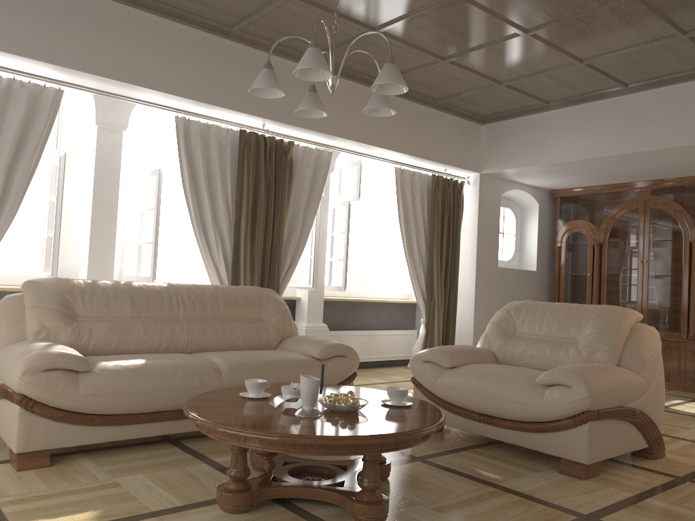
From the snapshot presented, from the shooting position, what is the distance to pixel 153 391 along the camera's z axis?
3166mm

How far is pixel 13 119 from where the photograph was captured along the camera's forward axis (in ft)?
13.1

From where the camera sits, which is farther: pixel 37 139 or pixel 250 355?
pixel 37 139

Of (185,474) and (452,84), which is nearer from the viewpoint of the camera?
(185,474)

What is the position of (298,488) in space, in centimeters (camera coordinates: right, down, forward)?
(-21, 96, 252)

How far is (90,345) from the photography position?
3.47 m

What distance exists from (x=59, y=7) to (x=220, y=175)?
1619 mm

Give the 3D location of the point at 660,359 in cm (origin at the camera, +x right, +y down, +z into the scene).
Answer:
(195, 62, 374)

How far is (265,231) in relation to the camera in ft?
17.1

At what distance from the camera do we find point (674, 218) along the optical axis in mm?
6603

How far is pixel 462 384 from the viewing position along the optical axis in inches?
145

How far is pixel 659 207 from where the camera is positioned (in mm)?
6732

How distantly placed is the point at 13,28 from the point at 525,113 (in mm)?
4769

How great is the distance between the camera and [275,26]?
4.62 meters

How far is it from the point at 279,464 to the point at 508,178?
5.21 metres

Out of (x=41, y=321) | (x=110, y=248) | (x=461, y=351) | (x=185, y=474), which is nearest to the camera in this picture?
(x=185, y=474)

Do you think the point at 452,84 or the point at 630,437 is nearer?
the point at 630,437

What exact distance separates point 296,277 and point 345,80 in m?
2.06

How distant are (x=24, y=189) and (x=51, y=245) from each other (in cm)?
65

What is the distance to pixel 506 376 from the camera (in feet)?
11.6

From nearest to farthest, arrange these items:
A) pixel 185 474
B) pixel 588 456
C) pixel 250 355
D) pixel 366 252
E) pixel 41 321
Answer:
pixel 185 474 < pixel 588 456 < pixel 41 321 < pixel 250 355 < pixel 366 252

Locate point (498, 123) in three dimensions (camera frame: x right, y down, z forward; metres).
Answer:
(1.69, -1.54, 6.73)

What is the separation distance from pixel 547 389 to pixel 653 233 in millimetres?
4297
